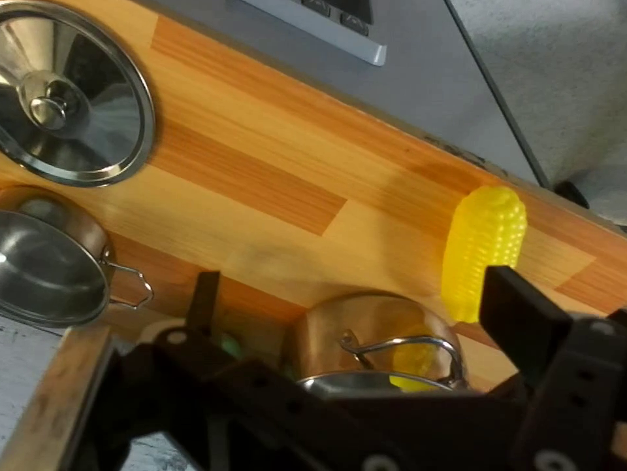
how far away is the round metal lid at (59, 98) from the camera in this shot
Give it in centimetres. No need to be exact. 22cm
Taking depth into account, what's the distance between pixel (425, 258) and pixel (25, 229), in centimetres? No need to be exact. 23cm
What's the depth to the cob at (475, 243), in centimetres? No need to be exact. 22cm
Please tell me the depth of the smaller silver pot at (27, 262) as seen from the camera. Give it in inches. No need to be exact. 11in
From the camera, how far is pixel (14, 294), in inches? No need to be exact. 11in
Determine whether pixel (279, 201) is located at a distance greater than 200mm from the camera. yes
